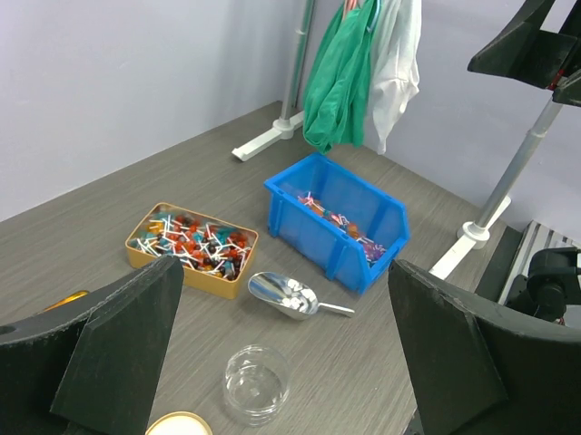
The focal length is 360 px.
Of point (309, 292) and point (335, 151), is the latter farther from the camera? Reply YES or NO.
YES
What's the camera's distance to point (307, 301) (inches)?
21.6 inches
Would you say point (283, 164) is behind point (71, 334), depth-wise, from the camera's view? Reply YES or NO.
YES
Estimate the camera's range to point (28, 329). [inches]
2.8 inches
how far away is point (335, 151) from point (247, 263)
[inches]
18.3 inches
How far is point (247, 263) from me, looking through this camera (inches)?
22.7 inches
